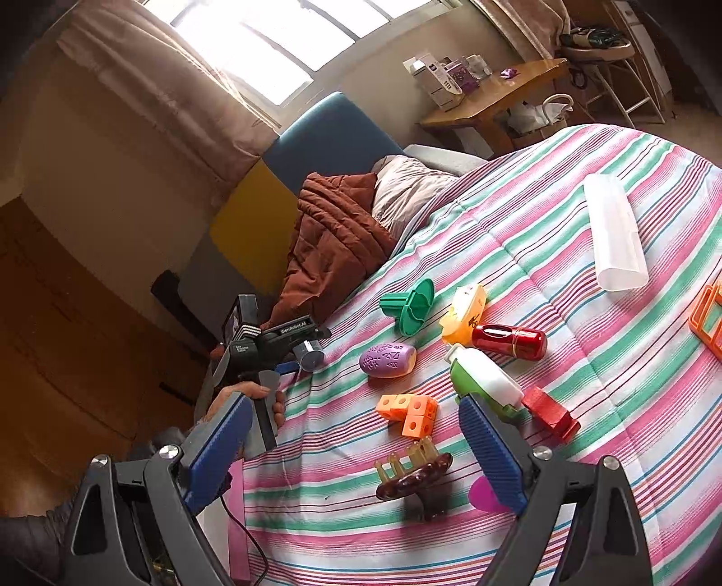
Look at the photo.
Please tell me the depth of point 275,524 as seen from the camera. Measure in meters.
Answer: 0.271 meters
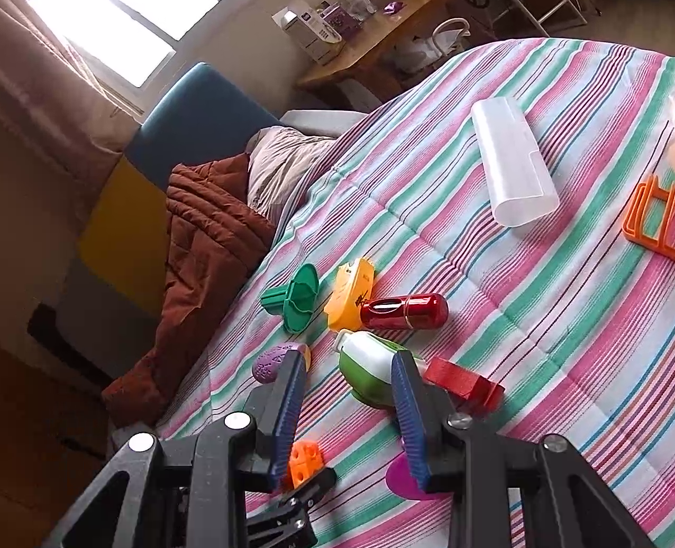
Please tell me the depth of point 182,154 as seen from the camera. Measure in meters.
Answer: 0.836 meters
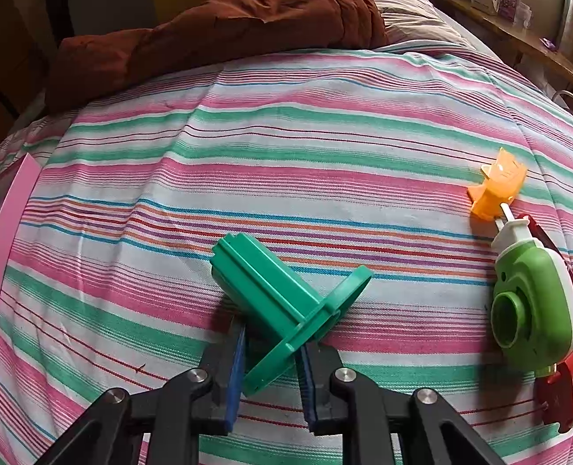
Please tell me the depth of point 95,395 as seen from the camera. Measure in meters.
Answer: 0.106 meters
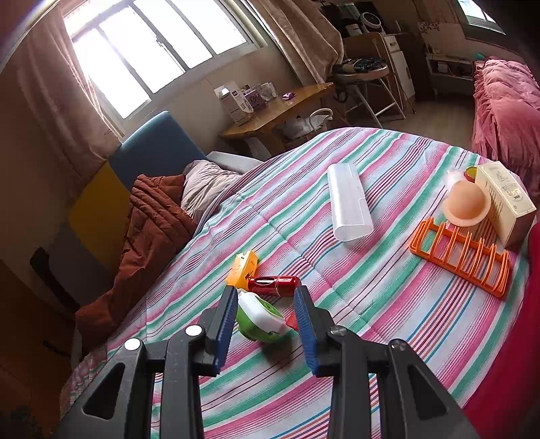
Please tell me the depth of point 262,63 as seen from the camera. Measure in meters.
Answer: 1.077 meters
